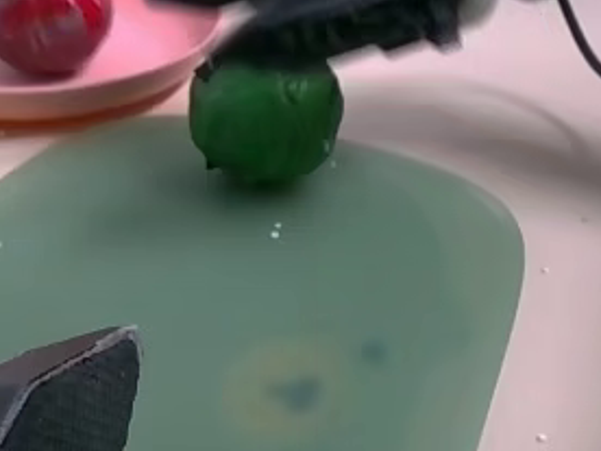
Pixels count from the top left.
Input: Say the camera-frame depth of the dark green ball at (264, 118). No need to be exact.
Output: 33 centimeters.
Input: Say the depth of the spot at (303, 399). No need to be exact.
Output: 26 centimeters.
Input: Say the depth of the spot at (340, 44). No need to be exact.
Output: 31 centimeters.
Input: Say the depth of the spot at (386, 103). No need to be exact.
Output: 44 centimeters.
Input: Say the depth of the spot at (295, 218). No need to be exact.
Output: 34 centimeters.
